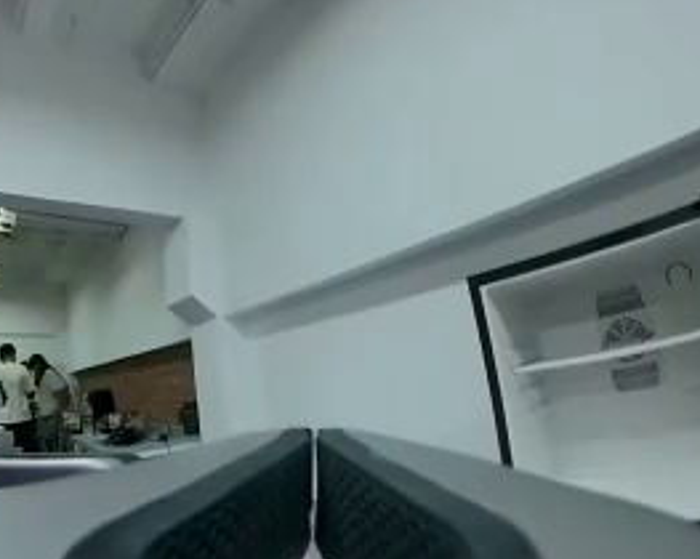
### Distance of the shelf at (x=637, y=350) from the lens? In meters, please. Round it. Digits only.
0.6

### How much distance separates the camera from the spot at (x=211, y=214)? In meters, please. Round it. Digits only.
2.7

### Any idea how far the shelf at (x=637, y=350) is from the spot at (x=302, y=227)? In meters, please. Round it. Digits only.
1.6

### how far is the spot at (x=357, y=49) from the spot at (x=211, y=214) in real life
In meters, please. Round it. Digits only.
1.5

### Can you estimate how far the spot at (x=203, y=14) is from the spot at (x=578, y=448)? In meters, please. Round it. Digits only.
2.8

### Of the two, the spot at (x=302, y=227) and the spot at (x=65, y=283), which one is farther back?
spot at (x=65, y=283)

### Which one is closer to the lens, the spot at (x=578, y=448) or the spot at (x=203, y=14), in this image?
spot at (x=578, y=448)

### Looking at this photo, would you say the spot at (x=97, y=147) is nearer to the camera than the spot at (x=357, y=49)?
no

